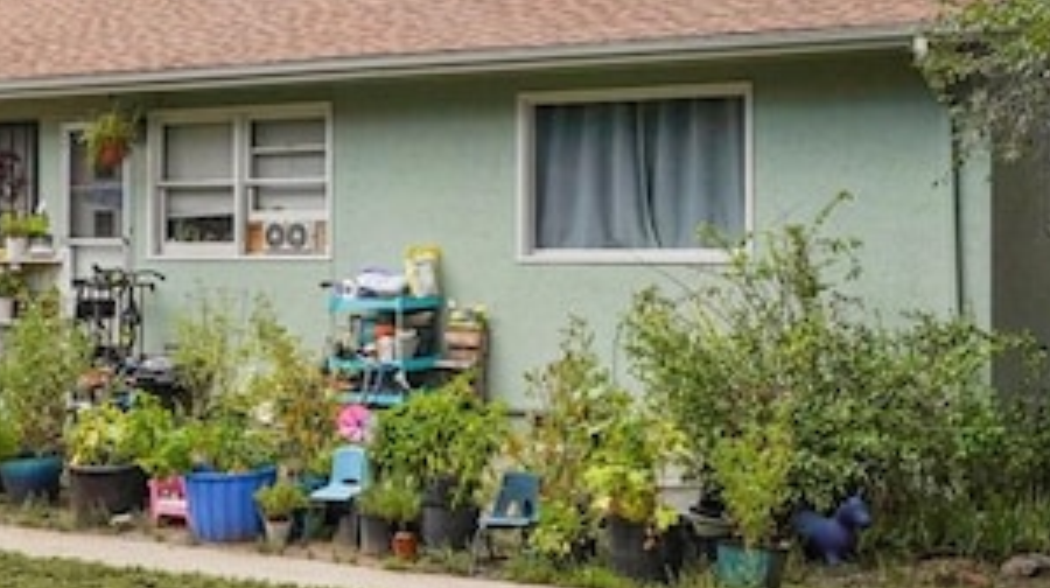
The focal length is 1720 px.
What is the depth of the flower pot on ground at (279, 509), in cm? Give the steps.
Edges: (278, 468), (289, 545)
True span ≈ 39.2 cm
Span in pixels = √((289 − 278)² + (545 − 468)²) = 78 px
Depth = focal length × true span ÷ span in pixels = 1720 × 39.2 ÷ 78 = 864.4 cm
